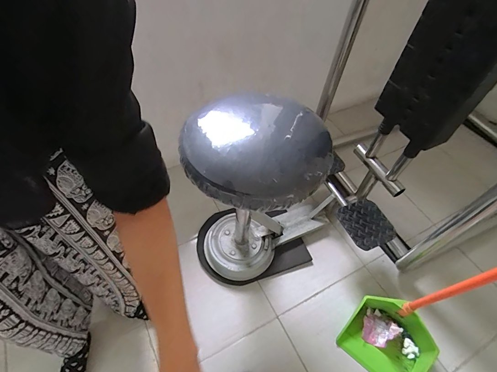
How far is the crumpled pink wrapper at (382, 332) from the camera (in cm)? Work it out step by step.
Endpoints: (364, 316), (400, 335)
Physical size ≈ 13.4 cm
Size in pixels = sqrt((400 - 364)^2 + (335 - 316)^2) = 41 px
Focal length ≈ 280 px
Depth = focal length * physical size / size in pixels = 280 * 13.4 / 41 = 91.5 cm
